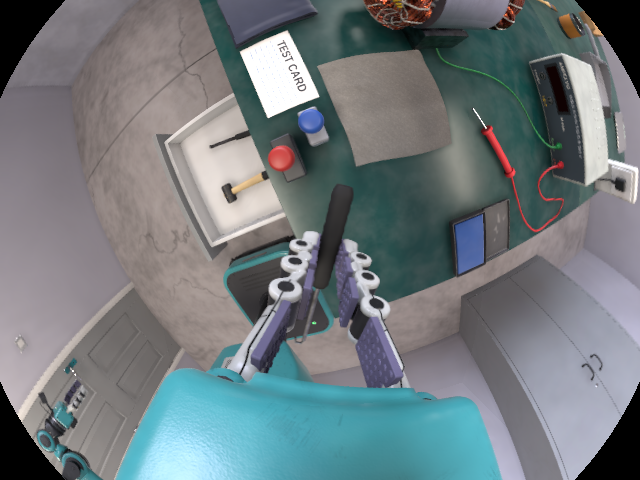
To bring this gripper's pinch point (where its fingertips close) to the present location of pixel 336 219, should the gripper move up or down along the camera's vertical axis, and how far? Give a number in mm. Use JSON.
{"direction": "up", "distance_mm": 28}

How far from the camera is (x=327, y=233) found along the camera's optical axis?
0.15 metres

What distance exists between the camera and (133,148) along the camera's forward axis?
933 millimetres

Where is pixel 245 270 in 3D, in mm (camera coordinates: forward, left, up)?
(960, 357, -146)

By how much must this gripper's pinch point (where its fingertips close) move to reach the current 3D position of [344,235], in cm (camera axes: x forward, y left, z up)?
(16.7, -3.1, 2.1)

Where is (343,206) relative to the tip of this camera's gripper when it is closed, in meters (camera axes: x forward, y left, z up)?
(-0.007, -0.010, 0.037)

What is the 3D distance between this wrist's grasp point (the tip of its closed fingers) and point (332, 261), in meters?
0.01

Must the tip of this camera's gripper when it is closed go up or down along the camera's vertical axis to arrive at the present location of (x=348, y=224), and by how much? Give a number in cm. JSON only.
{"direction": "up", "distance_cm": 3.7}

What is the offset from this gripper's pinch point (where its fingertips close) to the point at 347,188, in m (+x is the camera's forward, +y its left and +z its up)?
(-0.010, -0.013, 0.049)

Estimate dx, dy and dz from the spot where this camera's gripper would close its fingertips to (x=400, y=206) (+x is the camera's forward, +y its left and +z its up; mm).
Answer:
(146, -114, 64)

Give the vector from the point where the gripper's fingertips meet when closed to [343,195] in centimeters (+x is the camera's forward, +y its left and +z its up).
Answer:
(-1.0, -1.0, 4.4)

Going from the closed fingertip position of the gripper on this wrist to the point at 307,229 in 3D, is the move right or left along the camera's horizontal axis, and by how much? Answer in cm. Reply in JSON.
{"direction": "left", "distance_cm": 2.4}

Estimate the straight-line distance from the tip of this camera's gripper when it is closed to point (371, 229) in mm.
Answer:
180

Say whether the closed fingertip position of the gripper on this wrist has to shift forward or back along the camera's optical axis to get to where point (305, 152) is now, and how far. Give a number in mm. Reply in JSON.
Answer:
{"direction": "forward", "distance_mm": 122}

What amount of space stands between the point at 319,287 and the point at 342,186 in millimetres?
82

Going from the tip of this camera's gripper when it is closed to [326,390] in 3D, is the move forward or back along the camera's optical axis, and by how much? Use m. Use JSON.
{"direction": "back", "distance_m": 0.107}

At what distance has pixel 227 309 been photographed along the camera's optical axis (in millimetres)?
1383

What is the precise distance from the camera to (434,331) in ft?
4.66
